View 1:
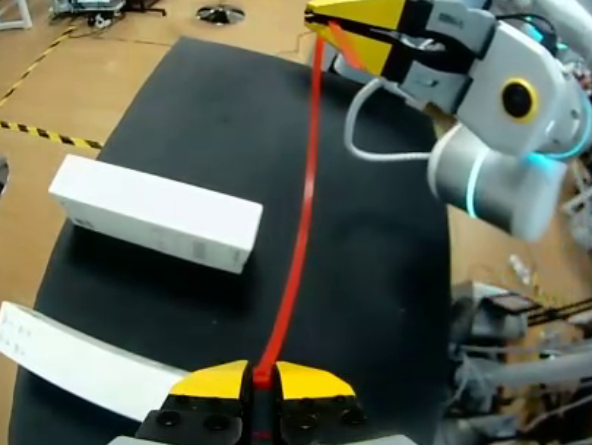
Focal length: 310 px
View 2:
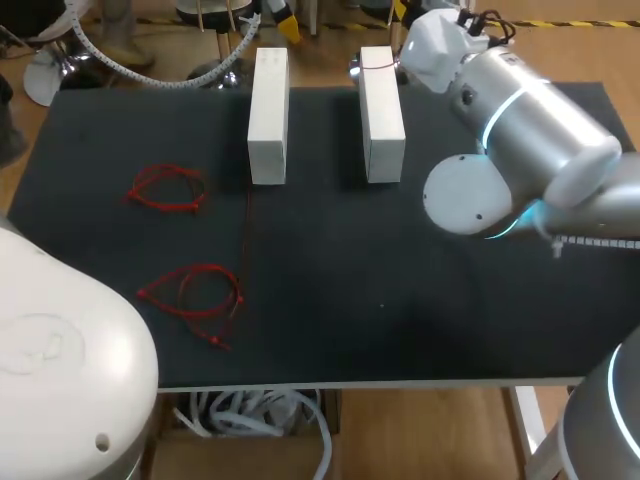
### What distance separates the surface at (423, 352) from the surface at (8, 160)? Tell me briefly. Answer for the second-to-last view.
About 193.3 cm, straight-line.

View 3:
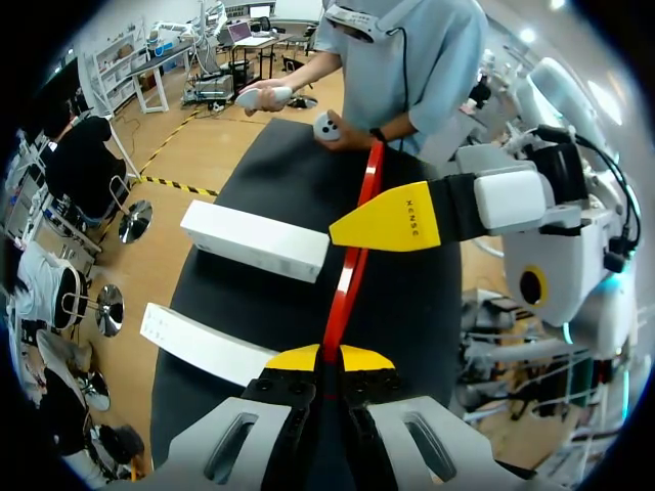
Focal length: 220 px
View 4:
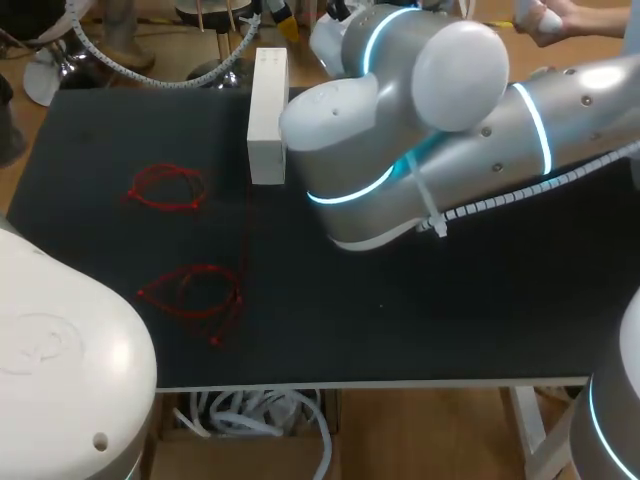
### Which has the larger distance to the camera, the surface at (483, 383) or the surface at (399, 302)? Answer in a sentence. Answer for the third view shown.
The surface at (483, 383) is further.

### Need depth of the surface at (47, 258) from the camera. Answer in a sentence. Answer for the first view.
The surface at (47, 258) sits about 100.1 cm away.

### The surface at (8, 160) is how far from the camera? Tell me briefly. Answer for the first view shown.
Somewhere near 109.0 cm.

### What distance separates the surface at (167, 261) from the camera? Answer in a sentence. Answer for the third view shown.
I'd estimate 110.8 cm.

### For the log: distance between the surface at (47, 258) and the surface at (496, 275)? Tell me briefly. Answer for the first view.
Around 240.9 cm.

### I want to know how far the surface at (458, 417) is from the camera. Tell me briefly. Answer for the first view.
Close to 89.9 cm.

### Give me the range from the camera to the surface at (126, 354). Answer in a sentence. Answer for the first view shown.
It's roughly 29.6 cm from the lens.

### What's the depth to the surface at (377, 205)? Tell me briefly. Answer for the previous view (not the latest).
8.6 cm from the camera.

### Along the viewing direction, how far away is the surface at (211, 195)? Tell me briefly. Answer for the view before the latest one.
134.7 cm.

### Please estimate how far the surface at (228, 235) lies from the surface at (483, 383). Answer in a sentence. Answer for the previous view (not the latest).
That's roughly 137.0 cm.

